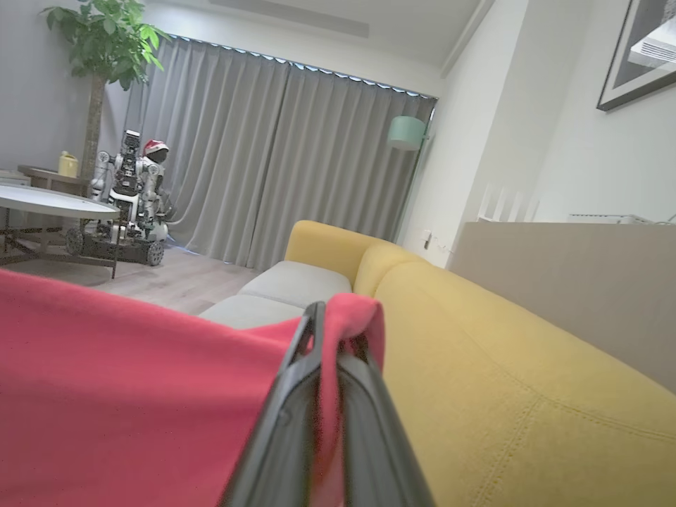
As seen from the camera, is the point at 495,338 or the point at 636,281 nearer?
the point at 495,338

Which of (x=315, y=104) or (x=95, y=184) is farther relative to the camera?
(x=315, y=104)

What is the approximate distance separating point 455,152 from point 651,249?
1.659 meters

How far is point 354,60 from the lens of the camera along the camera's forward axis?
135.00 inches

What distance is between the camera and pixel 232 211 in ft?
11.950

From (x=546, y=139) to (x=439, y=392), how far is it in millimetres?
1508

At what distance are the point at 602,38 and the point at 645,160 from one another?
28.23 inches

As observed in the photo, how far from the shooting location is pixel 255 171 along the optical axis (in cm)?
360.5

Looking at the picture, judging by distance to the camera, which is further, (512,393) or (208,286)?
(208,286)

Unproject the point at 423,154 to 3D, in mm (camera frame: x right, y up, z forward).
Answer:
(779, 899, 3294)

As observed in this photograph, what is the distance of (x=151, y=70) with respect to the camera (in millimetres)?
3573

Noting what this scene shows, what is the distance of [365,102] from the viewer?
3.536 metres

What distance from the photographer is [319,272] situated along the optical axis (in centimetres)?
234.2

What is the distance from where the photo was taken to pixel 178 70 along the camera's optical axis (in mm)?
3567

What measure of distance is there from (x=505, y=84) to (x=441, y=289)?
4.020 ft

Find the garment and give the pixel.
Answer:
(48,365)

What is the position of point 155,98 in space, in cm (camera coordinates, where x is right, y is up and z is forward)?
(-186.7, 159.1, 359.3)

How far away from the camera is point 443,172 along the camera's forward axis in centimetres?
225.0
